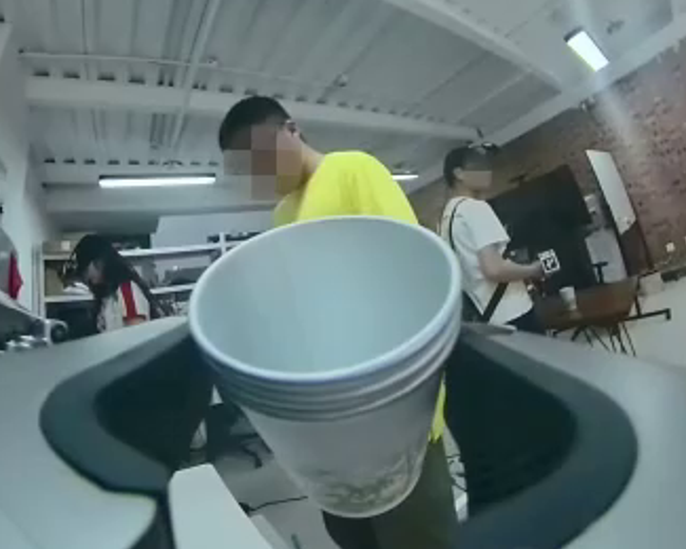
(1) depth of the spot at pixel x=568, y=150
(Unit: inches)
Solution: 135.5in
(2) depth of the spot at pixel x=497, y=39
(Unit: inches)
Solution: 82.7in
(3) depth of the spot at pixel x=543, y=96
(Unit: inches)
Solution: 136.2in
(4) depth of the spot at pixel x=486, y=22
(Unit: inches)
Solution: 79.9in
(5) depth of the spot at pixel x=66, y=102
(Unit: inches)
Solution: 64.0in
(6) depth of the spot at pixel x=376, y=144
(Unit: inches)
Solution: 164.6in
